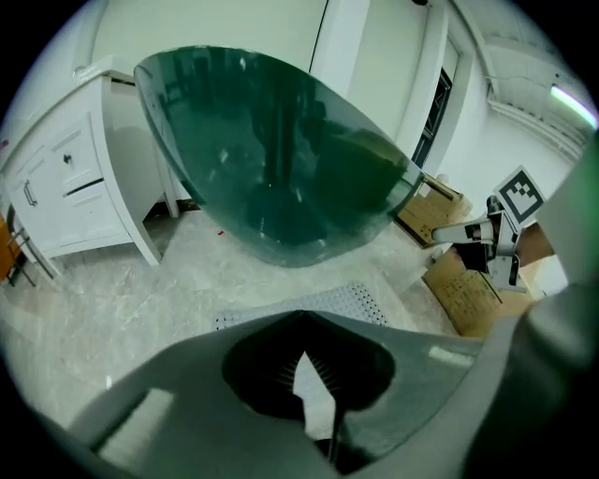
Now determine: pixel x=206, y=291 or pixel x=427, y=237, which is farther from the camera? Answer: pixel x=427, y=237
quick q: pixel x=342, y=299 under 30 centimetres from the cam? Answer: no
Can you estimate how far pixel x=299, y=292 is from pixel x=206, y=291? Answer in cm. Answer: 36.0 centimetres
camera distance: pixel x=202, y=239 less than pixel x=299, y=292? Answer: no
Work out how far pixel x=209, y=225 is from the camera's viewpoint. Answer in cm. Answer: 70.8 centimetres
